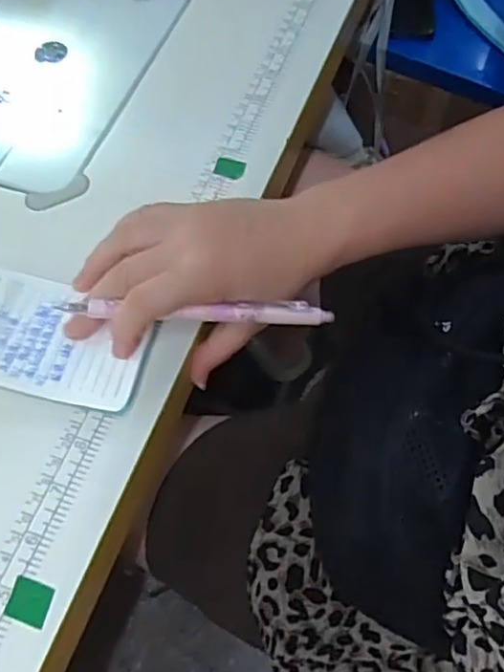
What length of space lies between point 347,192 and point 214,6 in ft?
0.756

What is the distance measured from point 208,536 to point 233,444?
80 millimetres

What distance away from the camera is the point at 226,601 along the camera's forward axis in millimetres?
538

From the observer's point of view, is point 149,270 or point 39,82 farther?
point 39,82

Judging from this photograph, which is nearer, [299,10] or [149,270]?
[149,270]

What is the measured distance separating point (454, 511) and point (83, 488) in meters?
0.197

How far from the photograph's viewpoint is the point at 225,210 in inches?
13.77

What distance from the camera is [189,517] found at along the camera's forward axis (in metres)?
0.540

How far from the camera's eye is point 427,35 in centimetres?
66.8

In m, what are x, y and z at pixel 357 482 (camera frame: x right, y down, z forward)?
(0.064, 0.086, 0.358)

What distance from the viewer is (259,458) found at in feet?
1.776

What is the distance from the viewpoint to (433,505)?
32.0 cm

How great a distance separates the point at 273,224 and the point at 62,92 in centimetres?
21.4

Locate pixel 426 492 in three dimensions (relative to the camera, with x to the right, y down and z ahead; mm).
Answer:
(95, 84, 322)

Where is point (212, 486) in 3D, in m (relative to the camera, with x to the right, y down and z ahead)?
(-0.030, 0.128, 0.540)

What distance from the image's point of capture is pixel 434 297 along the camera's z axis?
1.635ft

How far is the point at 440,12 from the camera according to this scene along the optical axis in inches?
26.89

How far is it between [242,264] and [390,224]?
9.8 centimetres

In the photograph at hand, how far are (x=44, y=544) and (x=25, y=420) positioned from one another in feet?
0.231

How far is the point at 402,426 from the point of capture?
12.86 inches

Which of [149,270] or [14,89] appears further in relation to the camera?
[14,89]
